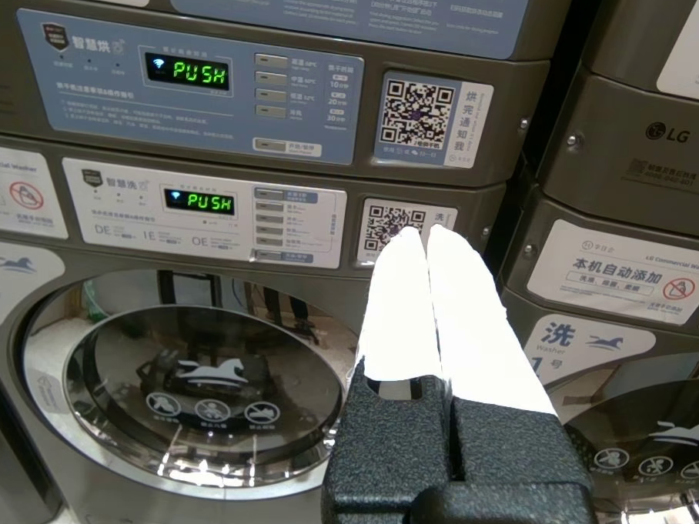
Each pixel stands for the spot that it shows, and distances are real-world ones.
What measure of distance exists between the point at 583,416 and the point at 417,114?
534 mm

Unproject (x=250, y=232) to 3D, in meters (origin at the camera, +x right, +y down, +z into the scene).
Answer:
(-0.105, -0.031, 0.549)

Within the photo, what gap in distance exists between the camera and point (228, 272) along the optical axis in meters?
0.587

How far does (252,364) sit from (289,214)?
286 mm

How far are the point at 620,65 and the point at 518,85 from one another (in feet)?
0.283

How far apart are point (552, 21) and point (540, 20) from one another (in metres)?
0.014

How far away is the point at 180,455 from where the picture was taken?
34.11 inches

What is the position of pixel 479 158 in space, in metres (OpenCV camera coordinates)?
(0.129, -0.102, 0.490)

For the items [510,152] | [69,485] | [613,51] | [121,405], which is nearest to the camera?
[613,51]

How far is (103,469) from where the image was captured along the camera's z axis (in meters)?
0.886

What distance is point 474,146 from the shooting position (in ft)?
1.576

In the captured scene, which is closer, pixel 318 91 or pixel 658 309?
pixel 318 91

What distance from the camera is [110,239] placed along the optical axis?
566 millimetres

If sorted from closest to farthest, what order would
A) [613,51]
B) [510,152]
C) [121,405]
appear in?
1. [613,51]
2. [510,152]
3. [121,405]

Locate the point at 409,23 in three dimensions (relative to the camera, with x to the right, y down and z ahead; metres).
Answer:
(0.050, -0.196, 0.409)

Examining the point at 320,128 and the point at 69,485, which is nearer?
the point at 320,128

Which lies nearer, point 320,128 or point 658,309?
point 320,128

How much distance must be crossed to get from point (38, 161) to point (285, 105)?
0.256 meters

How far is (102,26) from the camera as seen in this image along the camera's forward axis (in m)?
0.421

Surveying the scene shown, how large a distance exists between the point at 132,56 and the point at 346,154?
200 mm

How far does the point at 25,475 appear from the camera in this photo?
1.012m

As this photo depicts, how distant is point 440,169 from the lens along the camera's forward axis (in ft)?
1.629

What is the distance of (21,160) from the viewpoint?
0.511 metres
